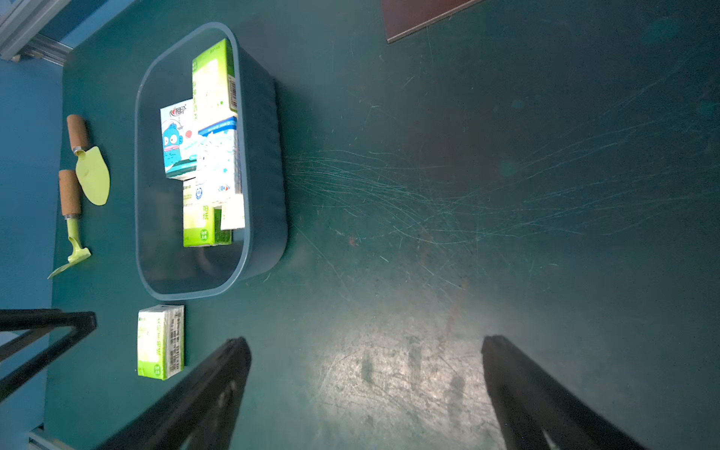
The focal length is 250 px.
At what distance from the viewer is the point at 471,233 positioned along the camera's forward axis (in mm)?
201

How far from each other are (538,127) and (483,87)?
0.170ft

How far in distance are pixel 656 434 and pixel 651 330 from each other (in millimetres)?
57

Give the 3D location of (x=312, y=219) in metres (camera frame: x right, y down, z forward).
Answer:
(-0.049, 0.005, 0.261)

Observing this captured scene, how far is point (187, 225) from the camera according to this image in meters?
0.294

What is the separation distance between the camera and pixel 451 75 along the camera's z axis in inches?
8.54

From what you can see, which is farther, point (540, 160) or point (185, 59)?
point (185, 59)

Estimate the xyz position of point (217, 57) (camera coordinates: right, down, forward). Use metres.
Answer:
(-0.144, -0.147, 0.255)

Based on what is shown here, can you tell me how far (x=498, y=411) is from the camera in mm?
88

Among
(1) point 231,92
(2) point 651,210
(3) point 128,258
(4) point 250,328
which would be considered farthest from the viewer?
(3) point 128,258

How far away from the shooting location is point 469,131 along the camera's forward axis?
20.8cm

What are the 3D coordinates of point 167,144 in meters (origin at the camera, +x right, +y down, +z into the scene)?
(-0.214, -0.071, 0.281)

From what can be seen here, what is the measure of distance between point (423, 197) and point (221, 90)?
0.217 m

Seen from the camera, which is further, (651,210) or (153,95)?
(153,95)

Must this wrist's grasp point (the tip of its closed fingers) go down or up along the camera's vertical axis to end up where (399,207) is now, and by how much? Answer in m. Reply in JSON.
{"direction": "up", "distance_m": 0.055}

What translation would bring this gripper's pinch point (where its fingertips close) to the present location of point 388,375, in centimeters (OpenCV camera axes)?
(2.4, 7.9, 12.2)

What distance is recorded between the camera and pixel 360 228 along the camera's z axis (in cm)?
23.9

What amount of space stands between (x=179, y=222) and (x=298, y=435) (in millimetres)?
256

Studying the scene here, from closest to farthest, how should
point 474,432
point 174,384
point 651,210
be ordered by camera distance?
point 651,210 < point 474,432 < point 174,384

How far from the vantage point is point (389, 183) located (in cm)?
23.1

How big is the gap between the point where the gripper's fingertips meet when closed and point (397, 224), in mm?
140

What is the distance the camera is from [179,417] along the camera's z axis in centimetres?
6.1

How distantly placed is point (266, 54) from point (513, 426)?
0.368 m

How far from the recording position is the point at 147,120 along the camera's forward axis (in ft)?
0.963

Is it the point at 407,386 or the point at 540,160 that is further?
the point at 407,386

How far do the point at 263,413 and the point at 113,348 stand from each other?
0.972 feet

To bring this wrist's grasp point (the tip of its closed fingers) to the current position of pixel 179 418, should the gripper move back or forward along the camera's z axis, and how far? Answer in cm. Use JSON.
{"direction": "back", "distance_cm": 3.4}
